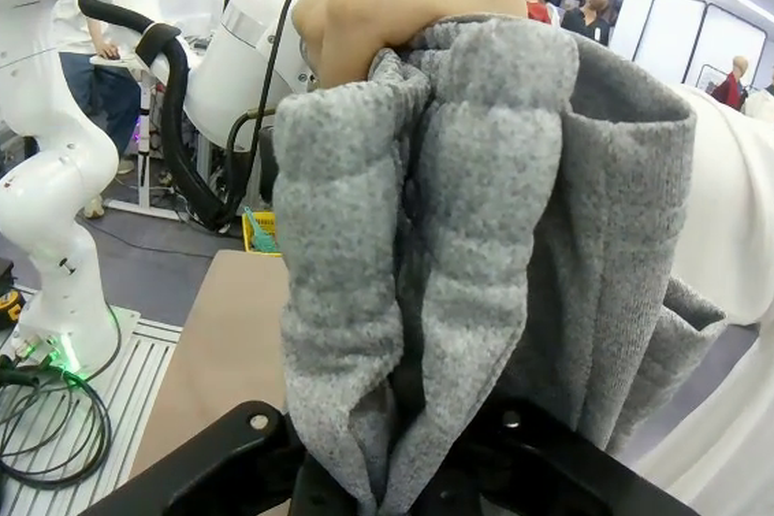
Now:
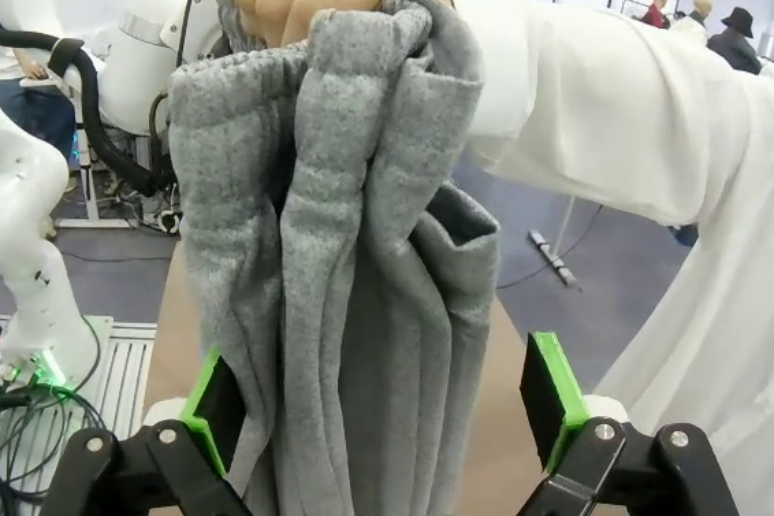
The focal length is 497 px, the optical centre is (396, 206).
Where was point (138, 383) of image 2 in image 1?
[153, 385]
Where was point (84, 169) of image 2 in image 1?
[141, 154]
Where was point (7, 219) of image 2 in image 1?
[43, 201]
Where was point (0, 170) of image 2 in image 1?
[49, 147]
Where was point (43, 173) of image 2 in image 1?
[88, 161]
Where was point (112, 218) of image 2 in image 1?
[163, 208]
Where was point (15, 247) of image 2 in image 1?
[44, 230]
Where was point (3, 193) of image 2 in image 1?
[43, 174]
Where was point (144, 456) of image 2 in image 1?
on the gripper
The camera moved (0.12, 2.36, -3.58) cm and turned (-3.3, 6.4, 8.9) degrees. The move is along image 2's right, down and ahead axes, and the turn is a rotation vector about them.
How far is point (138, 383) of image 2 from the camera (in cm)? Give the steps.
Same point in image 1: (153, 385)
Lens distortion: too large to triangulate
Estimated depth ≈ 75.4 cm
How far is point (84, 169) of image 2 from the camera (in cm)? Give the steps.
Same point in image 1: (141, 154)
Lens distortion: too large to triangulate
Estimated depth ≈ 221.0 cm
